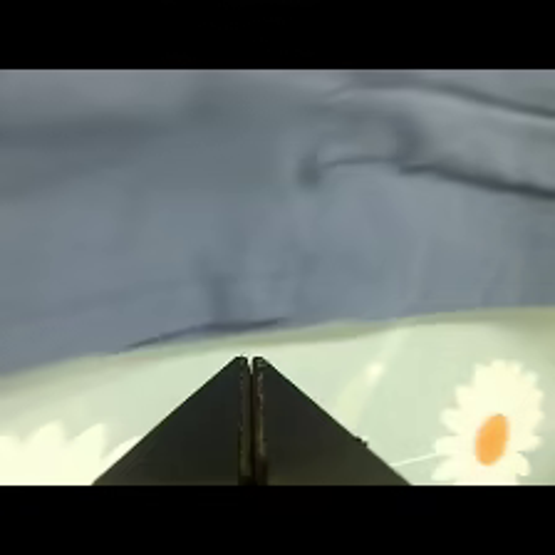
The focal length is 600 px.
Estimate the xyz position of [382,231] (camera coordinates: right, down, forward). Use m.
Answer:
(0.074, -0.033, 0.356)

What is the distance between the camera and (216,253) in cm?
30.1

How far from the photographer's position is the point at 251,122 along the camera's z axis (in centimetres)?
29.7

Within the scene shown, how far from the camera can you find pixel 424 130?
35.8 centimetres

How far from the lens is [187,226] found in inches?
11.39

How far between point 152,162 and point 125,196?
0.81 inches

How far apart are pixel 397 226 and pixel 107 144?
0.600 feet

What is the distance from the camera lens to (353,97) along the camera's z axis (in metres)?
0.326

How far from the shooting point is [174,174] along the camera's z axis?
0.922 ft

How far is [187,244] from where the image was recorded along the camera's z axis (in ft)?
0.955

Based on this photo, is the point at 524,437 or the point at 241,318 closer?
the point at 241,318

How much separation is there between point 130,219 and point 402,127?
0.568 ft

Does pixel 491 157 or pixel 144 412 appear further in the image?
pixel 491 157

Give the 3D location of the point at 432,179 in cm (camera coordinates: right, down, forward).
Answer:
(10.8, -6.7, 37.0)

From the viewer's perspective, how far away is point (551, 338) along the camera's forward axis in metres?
0.465

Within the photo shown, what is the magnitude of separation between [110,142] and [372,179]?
0.509 feet

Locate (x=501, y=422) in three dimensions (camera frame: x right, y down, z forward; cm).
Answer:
(18.2, 10.1, 44.6)

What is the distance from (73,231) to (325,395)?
17.5cm

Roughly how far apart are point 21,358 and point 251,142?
0.490 ft

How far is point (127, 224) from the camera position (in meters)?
0.273

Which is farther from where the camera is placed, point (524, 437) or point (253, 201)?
point (524, 437)
